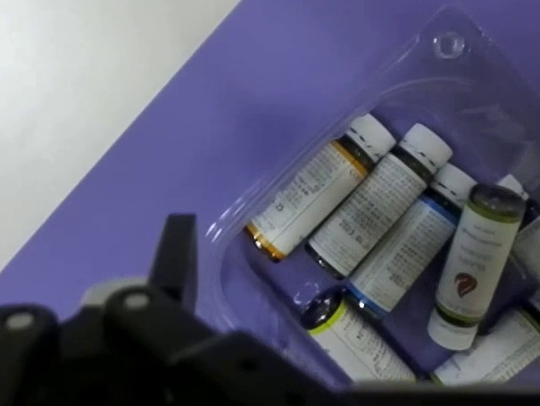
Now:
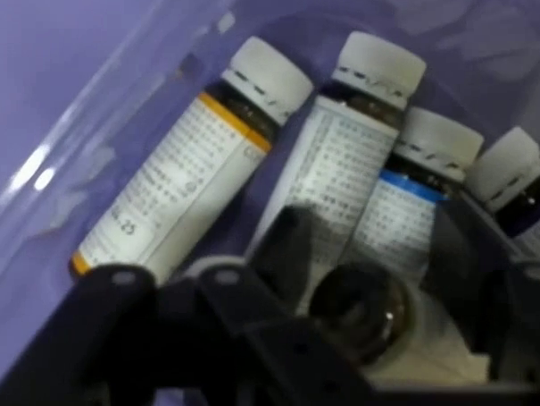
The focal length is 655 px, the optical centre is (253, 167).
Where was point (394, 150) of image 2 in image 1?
[430, 186]
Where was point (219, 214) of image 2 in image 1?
[333, 207]
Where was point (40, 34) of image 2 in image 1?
[236, 91]
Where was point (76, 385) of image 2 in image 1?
on the gripper
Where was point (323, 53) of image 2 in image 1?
[395, 119]
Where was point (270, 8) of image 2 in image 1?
[368, 90]
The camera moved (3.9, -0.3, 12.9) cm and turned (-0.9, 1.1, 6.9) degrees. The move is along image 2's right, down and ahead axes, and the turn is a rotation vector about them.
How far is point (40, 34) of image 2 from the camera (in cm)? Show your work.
Same point in image 1: (236, 91)
Lens distortion: small
Without the rotation = (236, 91) rotated by (0.9, -1.1, -6.9) degrees = (214, 84)
Parallax in x = 214 − 40 = 174 px
Pixels from centre = 214 − 253 = -39 px
Depth = (focal length × move right − pixels from centre × move ahead) ÷ parallax = (655 × 3.9 − (-39) × 12.9) ÷ 174 = (2554.5 − (-503.1)) ÷ 174 = 3057.6 ÷ 174 = 17.6 cm
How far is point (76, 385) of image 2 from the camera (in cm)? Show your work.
Same point in image 1: it moves with the camera, so can't triangulate
Depth by eye ≈ 9.2 cm
